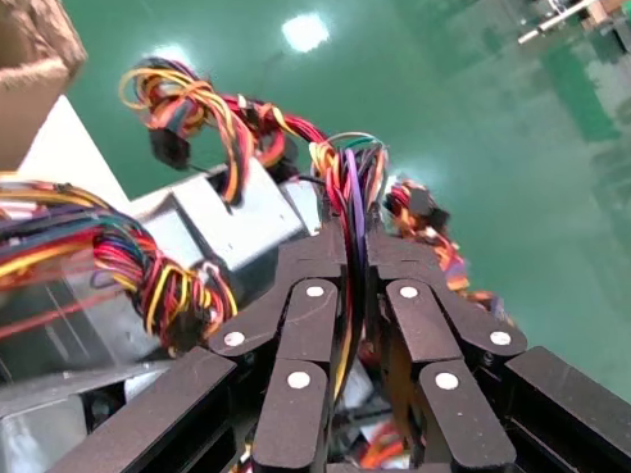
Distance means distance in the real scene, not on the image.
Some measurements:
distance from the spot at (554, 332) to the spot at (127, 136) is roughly 243 cm
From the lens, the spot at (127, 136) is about 175 cm away.
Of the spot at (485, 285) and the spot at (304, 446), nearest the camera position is the spot at (304, 446).
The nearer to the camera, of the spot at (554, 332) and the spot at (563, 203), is the spot at (554, 332).
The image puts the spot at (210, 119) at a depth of 44 cm.
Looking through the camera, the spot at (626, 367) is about 343 cm away.
